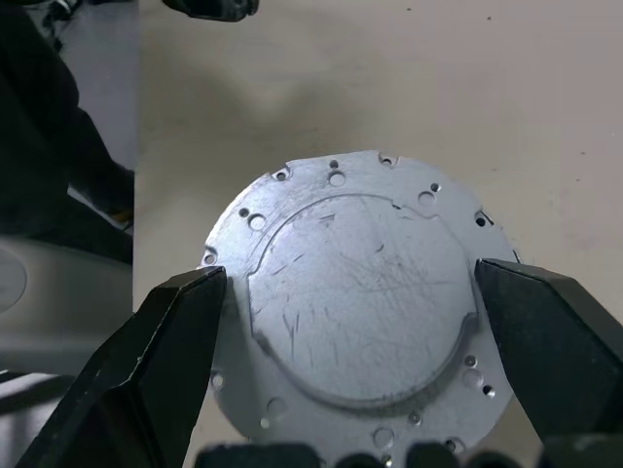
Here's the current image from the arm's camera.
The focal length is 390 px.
What is the distance between the camera and the lid @ (x=354, y=293)? In cm, please. A rough figure will do. Just the number.
Answer:
9
The spot at (x=612, y=260) and the spot at (x=413, y=376): which is further from the camera?
Answer:
spot at (x=612, y=260)
closer one? the spot at (x=311, y=20) / the spot at (x=533, y=325)
Answer:
spot at (x=533, y=325)
From the camera's point of view, how much farther is the spot at (x=502, y=260) than the spot at (x=131, y=343)? In cm, please. A rough figure will do. Just the number.
Answer:
3
How far away does the spot at (x=375, y=452) sit from the point where this was shot? In cm, please. A rough figure will do. Just the number.
Answer:
8
What's the spatial distance between the lid @ (x=354, y=293) and the spot at (x=502, y=260)? In cm, please. A rough figure will do. Just the number.
Answer:
4
